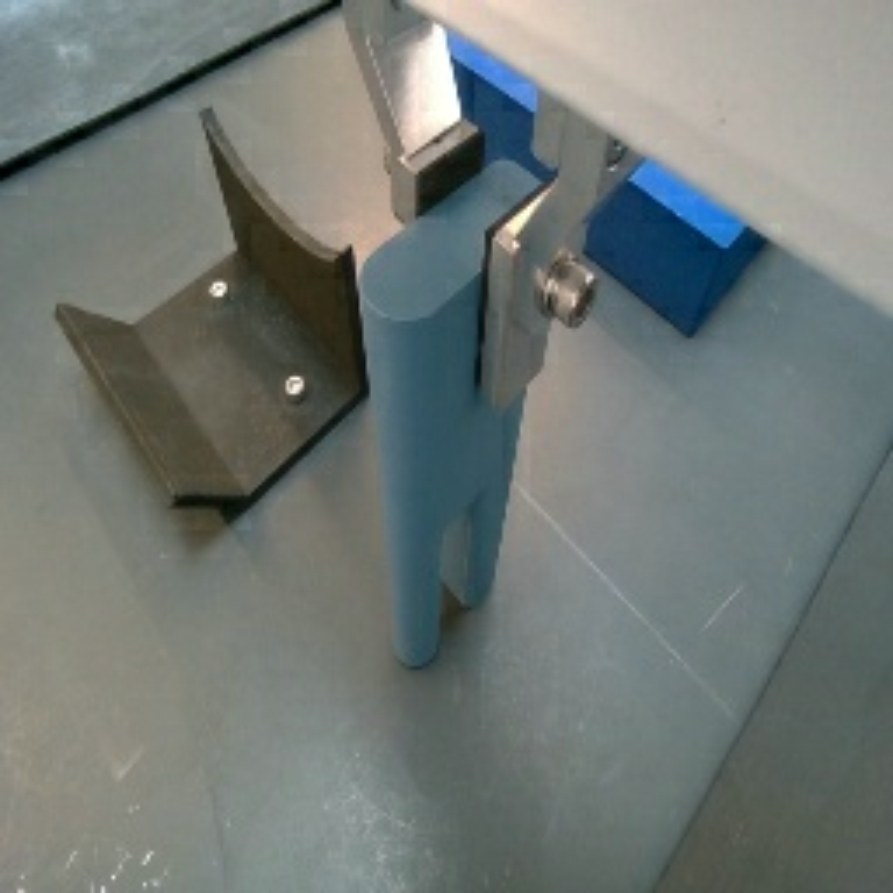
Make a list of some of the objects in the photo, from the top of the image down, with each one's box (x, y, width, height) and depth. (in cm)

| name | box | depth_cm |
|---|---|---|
| blue box | [450, 35, 314, 300] | 30.1 |
| black metal bracket | [56, 112, 310, 397] | 29.6 |

